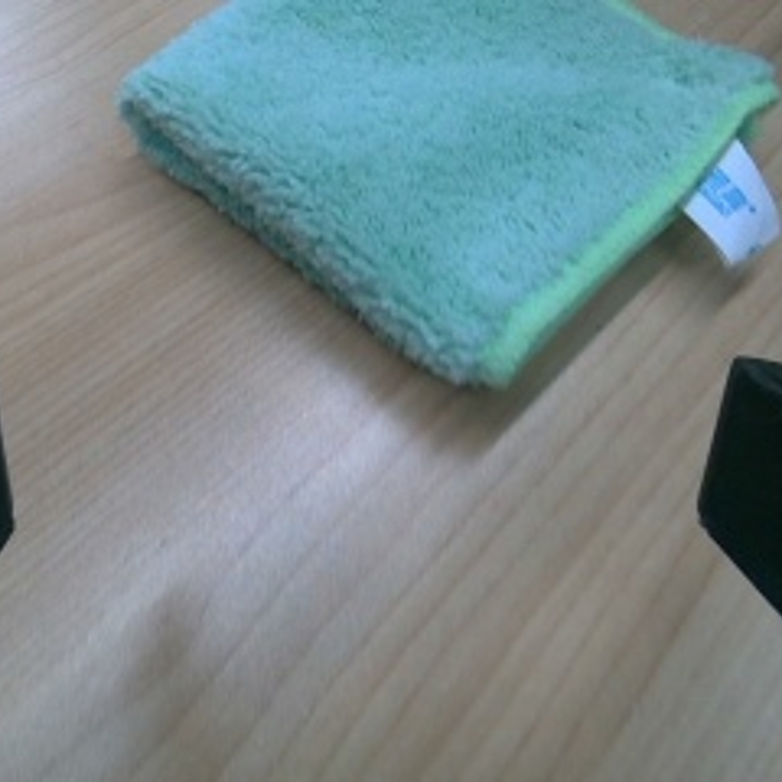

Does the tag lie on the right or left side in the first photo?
Right.
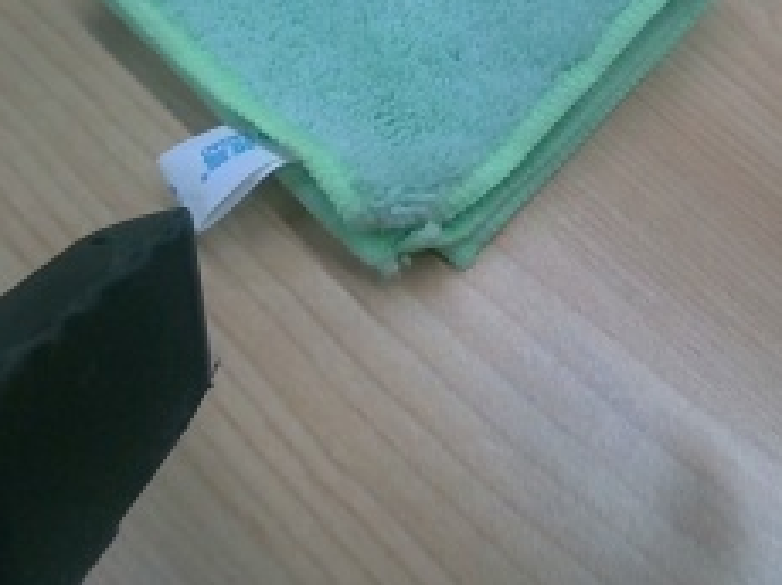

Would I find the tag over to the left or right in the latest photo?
Left.
